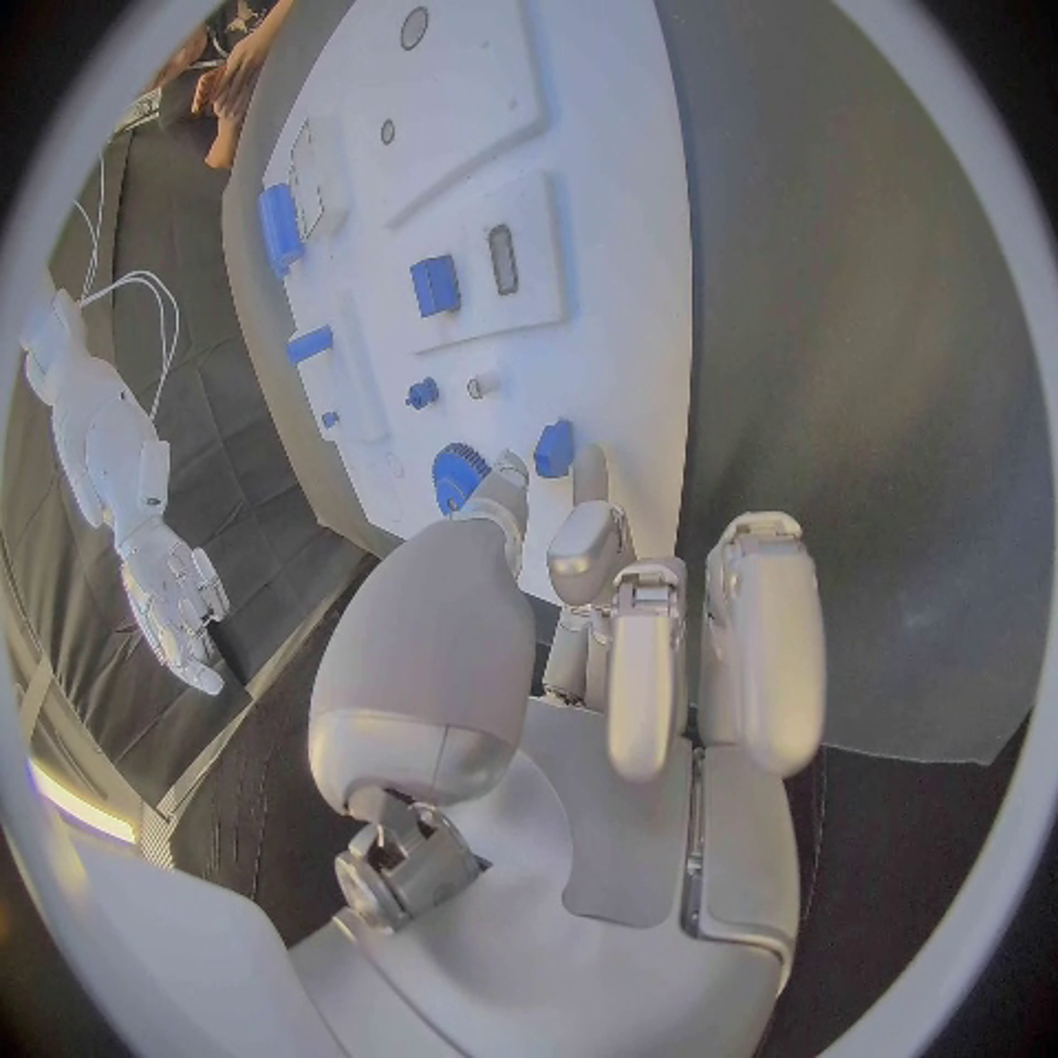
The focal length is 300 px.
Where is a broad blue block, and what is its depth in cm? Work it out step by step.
Location: (435, 281)
Endpoints: (430, 258), (442, 312)
Size in pixels = √((442 - 430)² + (312 - 258)²) = 55 px
Actual size ≈ 2.2 cm
Distance = focal length · actual size / size in pixels = 300 · 2.2 / 55 = 12.0 cm
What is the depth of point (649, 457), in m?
0.129
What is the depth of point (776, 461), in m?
0.100
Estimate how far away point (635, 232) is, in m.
0.083
